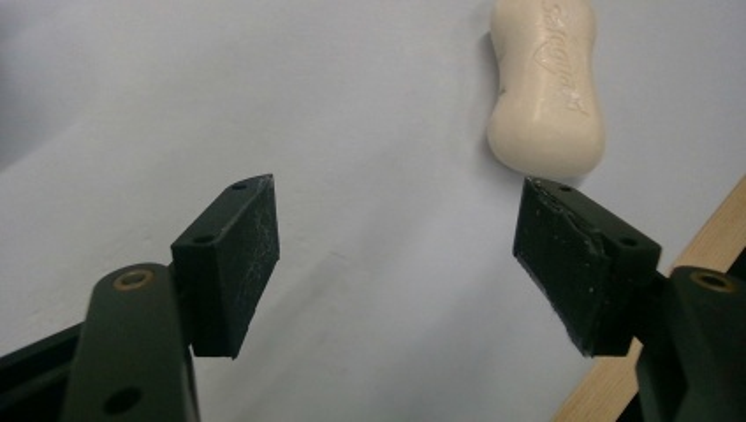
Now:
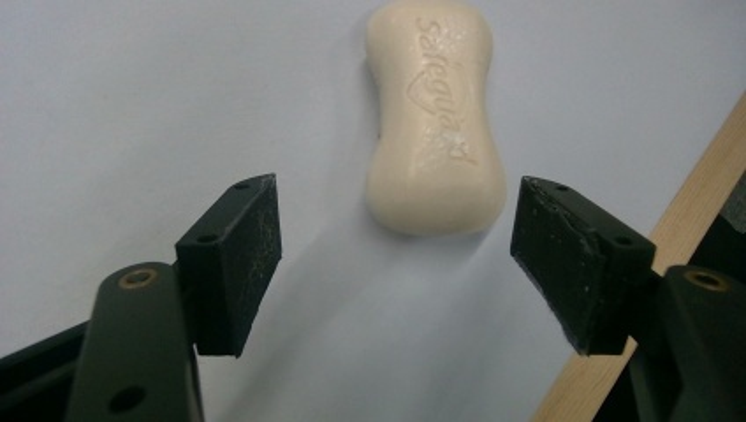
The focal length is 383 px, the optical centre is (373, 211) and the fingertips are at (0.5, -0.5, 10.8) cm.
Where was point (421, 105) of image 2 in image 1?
[544, 66]
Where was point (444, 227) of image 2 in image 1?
[555, 165]
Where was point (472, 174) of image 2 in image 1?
[584, 123]
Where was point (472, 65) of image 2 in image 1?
[584, 41]
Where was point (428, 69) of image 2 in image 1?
[550, 40]
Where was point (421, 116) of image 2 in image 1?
[544, 75]
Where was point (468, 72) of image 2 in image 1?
[582, 46]
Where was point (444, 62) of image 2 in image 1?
[563, 36]
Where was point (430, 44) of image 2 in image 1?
[552, 21]
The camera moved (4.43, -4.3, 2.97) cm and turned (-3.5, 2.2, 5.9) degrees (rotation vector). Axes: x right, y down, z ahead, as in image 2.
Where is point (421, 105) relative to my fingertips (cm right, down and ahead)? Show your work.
In image 1: (544, 66)
Lens distortion: small
Without the rotation = (544, 66) rotated by (3.5, -2.2, -5.9) degrees = (514, 25)
Shift in x = 514 − 421 = 93 px
Pixels from centre = 514 − 373 = 141 px
Depth = (focal length × move right − pixels from centre × move ahead) ÷ shift = (383 × 4.43 − 141 × 2.97) ÷ 93 = (1696.69 − 418.77) ÷ 93 = 1277.92 ÷ 93 = 13.7 cm
Right of the camera = (x − centre x) × depth ÷ focal length = (421 − 373) × 13.7 ÷ 383 = 1.7 cm
Down from the camera = (y − centre y) × depth ÷ focal length = (105 − 211) × 13.7 ÷ 383 = -3.8 cm
Offset = (right, down, depth) − fingertips = (1.7, -3.8, 13.7) − (0.5, -0.5, 10.8) = (1.2, -3.3, 2.9) cm
Between the fingers? no
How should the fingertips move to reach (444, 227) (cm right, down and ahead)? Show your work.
In image 1: (555, 165)
Lens distortion: small
Without the rotation = (555, 165) rotated by (3.5, -2.2, -5.9) degrees = (532, 124)
Shift in y = 124 − 227 = -103 px
Pixels from centre = 124 − 211 = -87 px
Depth = (focal length × move down − pixels from centre × move ahead) ÷ shift = (383 × (-4.3) − (-87) × 2.97) ÷ (-103) = (-1646.9 − (-258.39)) ÷ (-103) = -1388.51 ÷ (-103) = 13.5 cm
Right of the camera = (x − centre x) × depth ÷ focal length = (444 − 373) × 13.5 ÷ 383 = 2.5 cm
Down from the camera = (y − centre y) × depth ÷ focal length = (227 − 211) × 13.5 ÷ 383 = 0.6 cm
Offset = (right, down, depth) − fingertips = (2.5, 0.6, 13.5) − (0.5, -0.5, 10.8) = (2.0, 1.1, 2.7) cm
Between the fingers? no
